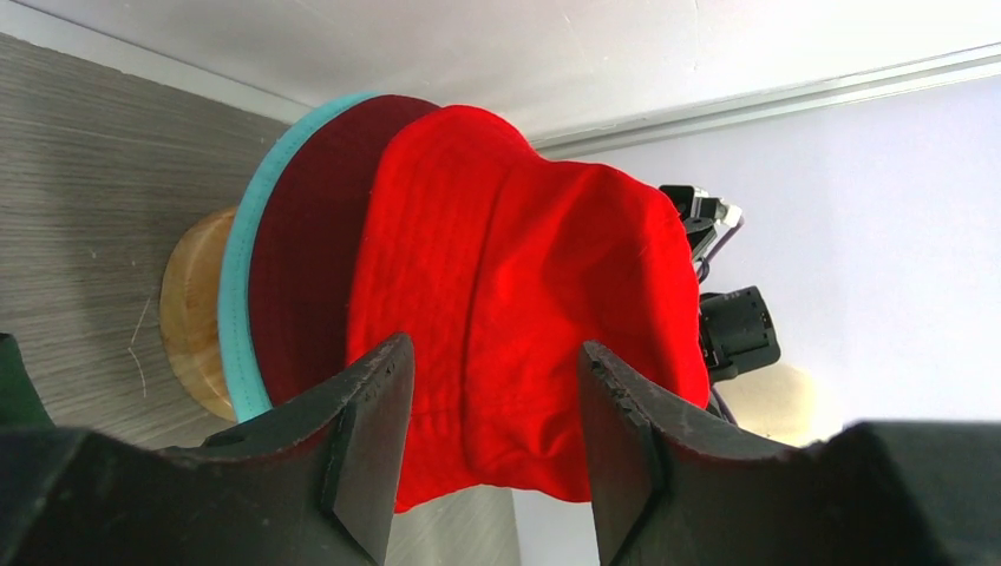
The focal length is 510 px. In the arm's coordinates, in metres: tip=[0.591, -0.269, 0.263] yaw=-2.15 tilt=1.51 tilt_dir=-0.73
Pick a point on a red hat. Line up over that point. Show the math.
Red hat: at (519, 261)
Spot straight below the gripper: (0, 424)
Gap right in the image ≈ 0.048 m
Gap up in the image ≈ 0.061 m
Image right, in the arm's axes = (cos(yaw), sin(yaw)) = (cos(-2.15), sin(-2.15)) = (-0.547, -0.837)
Image up, in the arm's axes = (-sin(yaw), cos(yaw)) = (0.837, -0.547)
Move = gap right * image right + gap up * image up = 0.048 * (-0.547, -0.837) + 0.061 * (0.837, -0.547) = (0.025, -0.074) m
New position = tip + move = (0.591, -0.269) + (0.025, -0.074) = (0.616, -0.343) m
Distance to move = sqrt(0.025^2 + (-0.074)^2) = 0.078 m
Lined up already (within 0.02 m)? 0.078 >= 0.02, so no
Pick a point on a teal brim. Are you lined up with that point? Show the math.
Teal brim: at (242, 307)
Spot straight below the gripper: (0, 424)
Gap right in the image ≈ 0.018 m
Gap up in the image ≈ 0.046 m
Image right, in the arm's axes = (cos(yaw), sin(yaw)) = (cos(-2.15), sin(-2.15)) = (-0.547, -0.837)
Image up, in the arm's axes = (-sin(yaw), cos(yaw)) = (0.837, -0.547)
Move = gap right * image right + gap up * image up = 0.018 * (-0.547, -0.837) + 0.046 * (0.837, -0.547) = (0.029, -0.040) m
New position = tip + move = (0.591, -0.269) + (0.029, -0.040) = (0.620, -0.309) m
Distance to move = sqrt(0.029^2 + (-0.040)^2) = 0.049 m
Lined up (within 0.02 m)? 0.049 >= 0.02, so no
